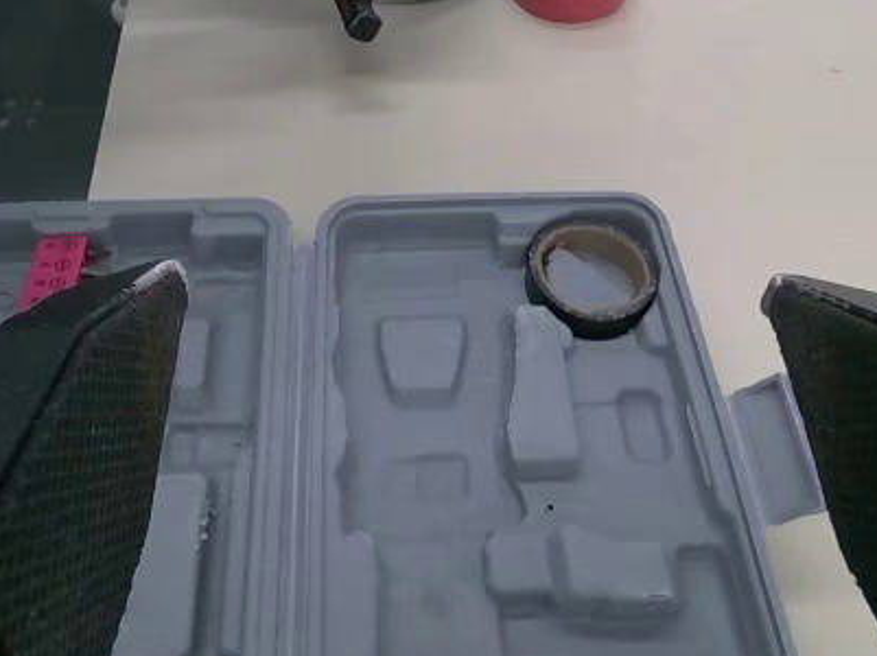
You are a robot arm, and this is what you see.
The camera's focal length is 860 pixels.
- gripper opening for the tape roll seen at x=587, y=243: 4.3 cm.
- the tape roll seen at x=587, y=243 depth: 29.6 cm.
